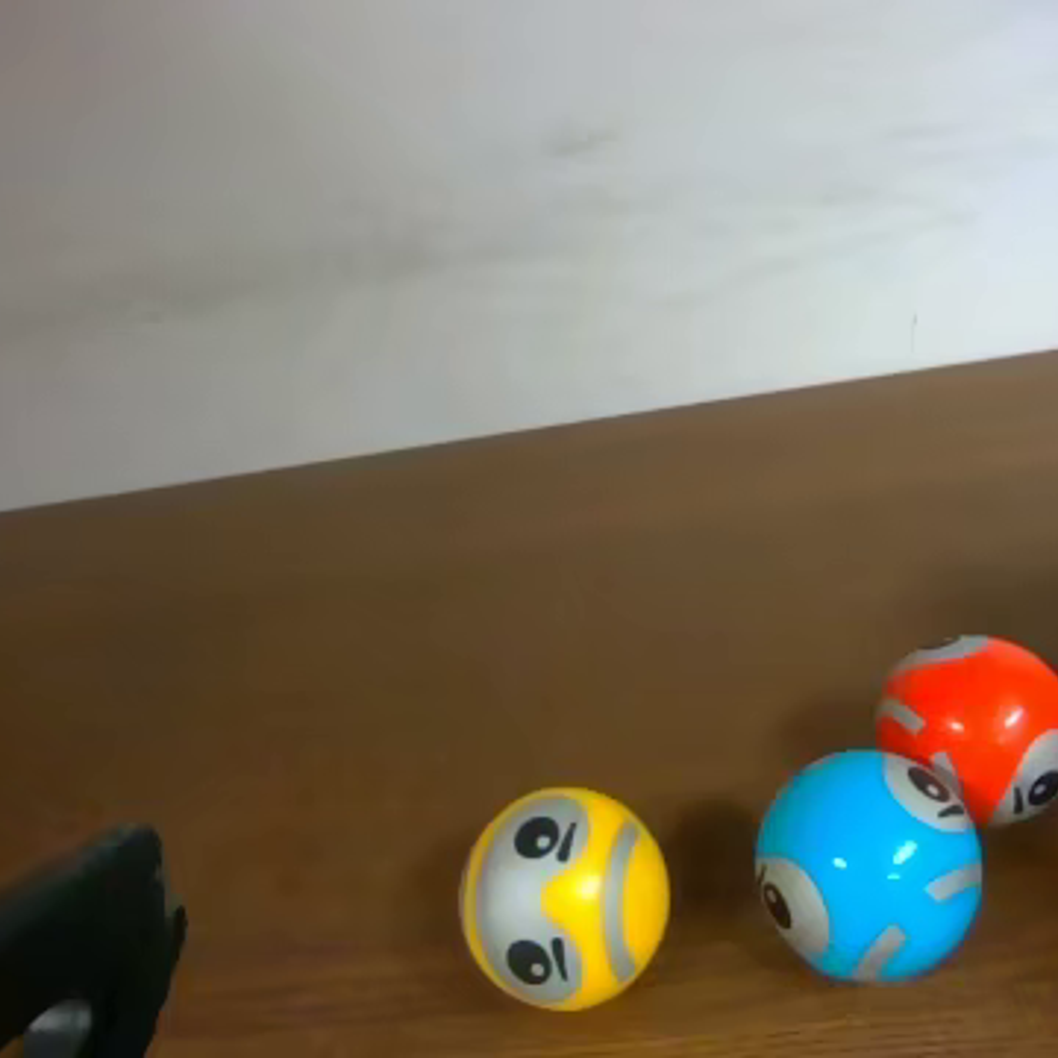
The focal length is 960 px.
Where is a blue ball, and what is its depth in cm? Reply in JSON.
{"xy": [865, 862], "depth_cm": 23.3}
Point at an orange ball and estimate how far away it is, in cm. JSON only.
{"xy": [977, 715], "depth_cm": 27.2}
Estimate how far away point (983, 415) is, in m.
0.546
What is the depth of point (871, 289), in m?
0.592
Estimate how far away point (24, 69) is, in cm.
53.5
